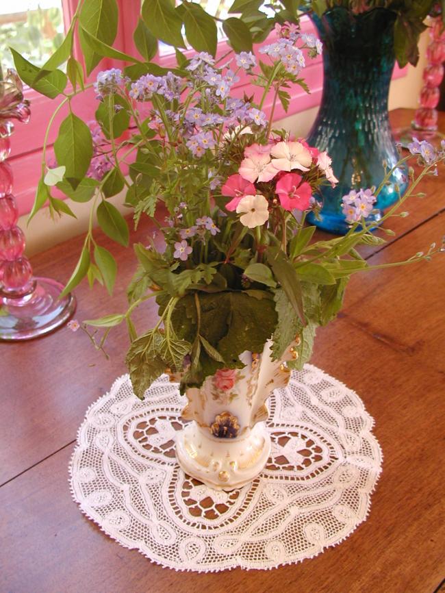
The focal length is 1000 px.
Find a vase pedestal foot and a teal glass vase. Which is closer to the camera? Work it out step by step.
Vase pedestal foot: at (222, 456), depth ≈ 80.8 cm
Teal glass vase: at (357, 111), depth ≈ 110.4 cm
Comparison: 80.8 < 110.4
Closer to the camera: vase pedestal foot
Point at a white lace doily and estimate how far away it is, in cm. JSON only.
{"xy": [245, 515], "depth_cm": 77.7}
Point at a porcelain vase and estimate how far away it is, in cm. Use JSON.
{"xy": [231, 422], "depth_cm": 78.5}
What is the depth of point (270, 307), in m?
0.700
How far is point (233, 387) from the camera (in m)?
0.757
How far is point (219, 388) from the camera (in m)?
0.757
